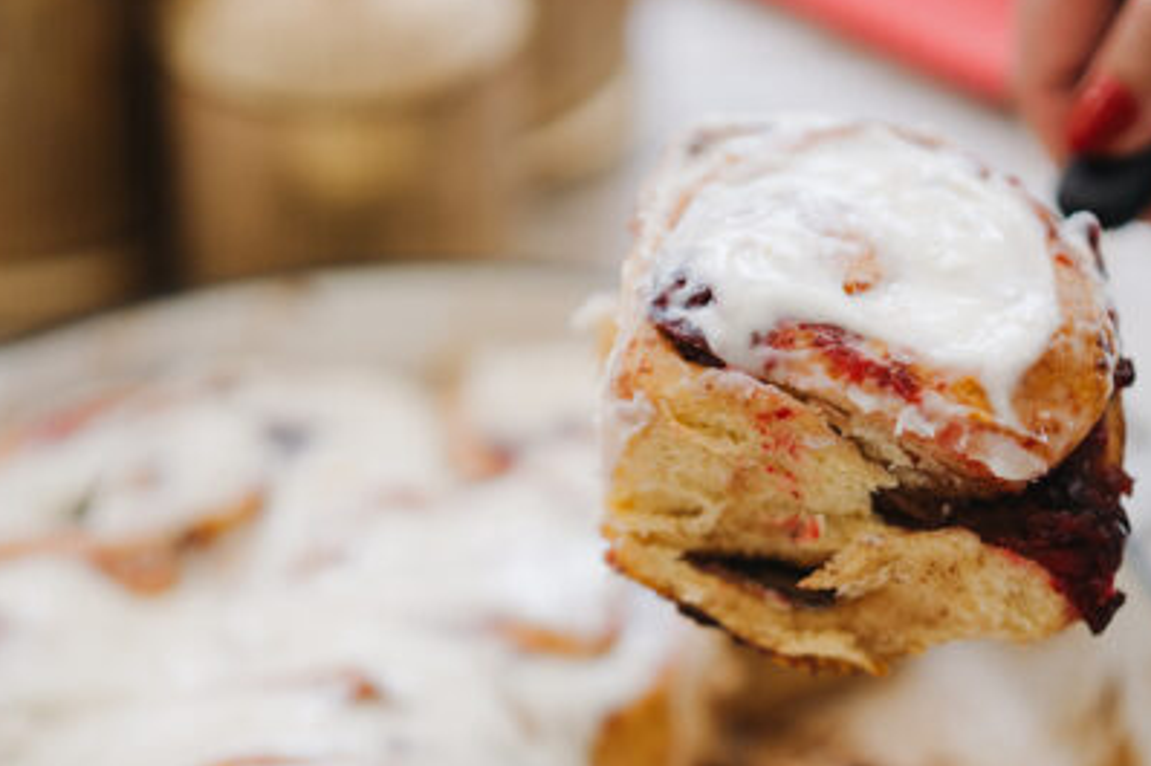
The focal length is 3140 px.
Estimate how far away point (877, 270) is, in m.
0.454
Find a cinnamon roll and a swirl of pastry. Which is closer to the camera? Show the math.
Cinnamon roll: pixel (860, 400), depth ≈ 44.3 cm
Swirl of pastry: pixel (174, 472), depth ≈ 56.9 cm
Depths: 44.3 < 56.9
Closer: cinnamon roll
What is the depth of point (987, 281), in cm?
45.3
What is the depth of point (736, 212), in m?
0.462
